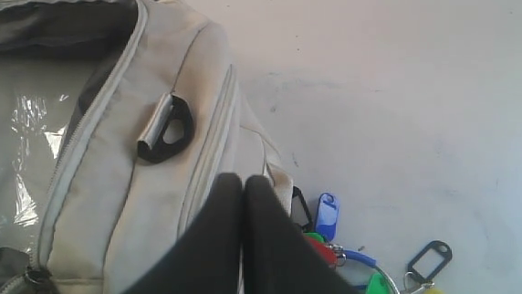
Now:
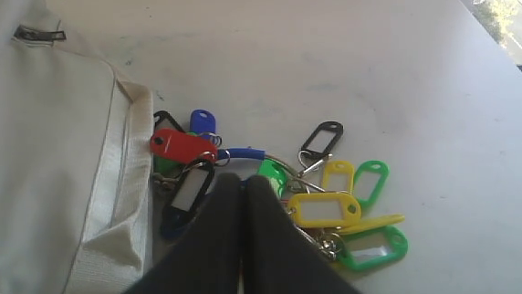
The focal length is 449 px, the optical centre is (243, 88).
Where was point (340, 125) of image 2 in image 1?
[450, 250]
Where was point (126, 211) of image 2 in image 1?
out of view
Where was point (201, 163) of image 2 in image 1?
hidden
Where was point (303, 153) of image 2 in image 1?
[409, 274]
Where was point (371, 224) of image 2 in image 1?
out of view
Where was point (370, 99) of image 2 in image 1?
[486, 224]
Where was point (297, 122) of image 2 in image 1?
[410, 231]
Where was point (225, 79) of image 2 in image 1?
[355, 157]
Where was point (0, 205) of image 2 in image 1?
out of view
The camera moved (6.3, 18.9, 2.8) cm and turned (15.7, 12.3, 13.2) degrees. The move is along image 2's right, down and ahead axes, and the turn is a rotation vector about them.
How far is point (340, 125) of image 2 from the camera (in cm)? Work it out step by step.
In image 1: (450, 250)
Lens distortion: small
Corrected for the turn = (450, 250) rotated by (-15.7, -12.3, -13.2) degrees = (407, 339)
Shift in y = 339 - 125 = 214 px
Pixels from centre = 339 - 88 = 251 px
Depth = (focal length * move down - pixels from centre * move ahead) / shift = (449 * 18.9 - 251 * 2.8) / 214 = (8486.1 - 702.8) / 214 = 7783.3 / 214 = 36.4 cm
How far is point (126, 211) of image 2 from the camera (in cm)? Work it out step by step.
In image 1: out of view, so can't triangulate
Estimated depth: about 26.4 cm
